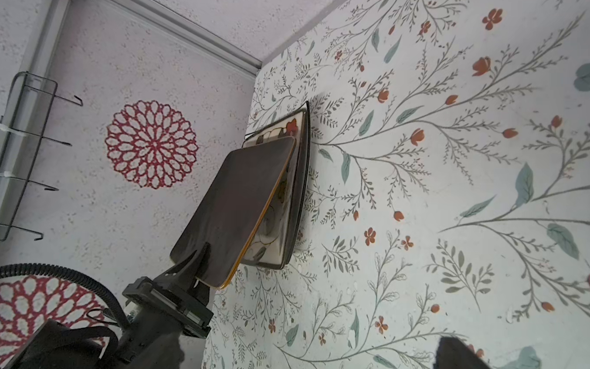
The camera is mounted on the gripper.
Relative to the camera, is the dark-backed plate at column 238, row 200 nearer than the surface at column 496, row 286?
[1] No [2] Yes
[1] No
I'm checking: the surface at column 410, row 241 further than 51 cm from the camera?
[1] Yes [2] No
[2] No
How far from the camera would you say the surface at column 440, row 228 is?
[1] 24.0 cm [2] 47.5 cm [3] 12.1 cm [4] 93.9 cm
[1] 24.0 cm
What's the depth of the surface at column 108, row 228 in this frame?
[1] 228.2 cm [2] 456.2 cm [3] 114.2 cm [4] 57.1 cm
[4] 57.1 cm
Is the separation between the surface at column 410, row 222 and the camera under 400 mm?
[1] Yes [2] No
[1] Yes
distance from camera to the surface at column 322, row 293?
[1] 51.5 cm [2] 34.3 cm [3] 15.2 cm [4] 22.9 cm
[2] 34.3 cm
